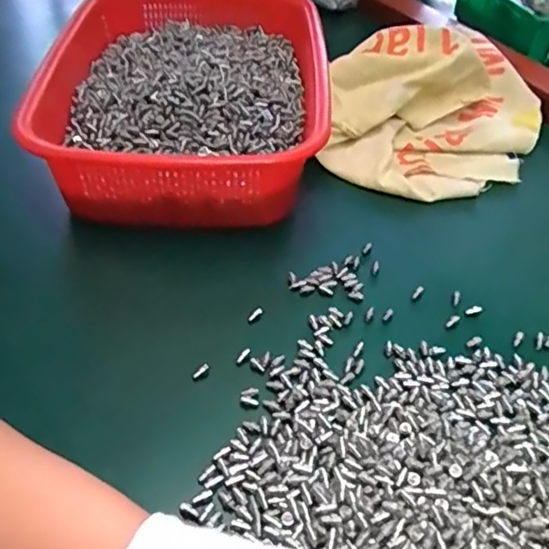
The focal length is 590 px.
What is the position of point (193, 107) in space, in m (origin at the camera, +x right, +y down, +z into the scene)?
(-0.059, -0.121, 0.424)

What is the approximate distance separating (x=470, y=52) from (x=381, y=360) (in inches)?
11.75

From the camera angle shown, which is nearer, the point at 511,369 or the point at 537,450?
the point at 537,450

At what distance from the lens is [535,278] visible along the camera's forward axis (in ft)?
1.272

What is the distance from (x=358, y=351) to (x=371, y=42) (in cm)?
28.4

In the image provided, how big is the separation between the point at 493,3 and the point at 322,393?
0.499 meters

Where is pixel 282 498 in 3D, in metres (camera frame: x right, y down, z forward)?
(0.004, 0.105, 0.275)

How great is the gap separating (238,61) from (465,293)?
0.266 m

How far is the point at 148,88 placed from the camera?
17.10 inches

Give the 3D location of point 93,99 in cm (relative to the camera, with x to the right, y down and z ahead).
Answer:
(-13.7, -13.2, 44.2)

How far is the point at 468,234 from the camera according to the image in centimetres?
42.6

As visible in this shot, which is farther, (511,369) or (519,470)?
(511,369)

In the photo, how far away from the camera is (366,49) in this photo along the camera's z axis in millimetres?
491

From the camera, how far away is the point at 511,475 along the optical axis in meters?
0.282

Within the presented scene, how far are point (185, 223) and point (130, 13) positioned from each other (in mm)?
268

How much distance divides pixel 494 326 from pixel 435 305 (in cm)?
3.7

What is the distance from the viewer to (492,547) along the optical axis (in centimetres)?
25.5

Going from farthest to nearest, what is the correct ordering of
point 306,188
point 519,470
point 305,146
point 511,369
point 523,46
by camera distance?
point 523,46 > point 306,188 > point 305,146 > point 511,369 > point 519,470

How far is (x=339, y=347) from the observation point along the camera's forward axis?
0.346 meters

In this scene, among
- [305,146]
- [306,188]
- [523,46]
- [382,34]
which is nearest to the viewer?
[305,146]

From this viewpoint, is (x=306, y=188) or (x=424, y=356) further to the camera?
(x=306, y=188)

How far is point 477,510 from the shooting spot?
0.883 ft

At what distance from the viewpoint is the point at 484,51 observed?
539mm
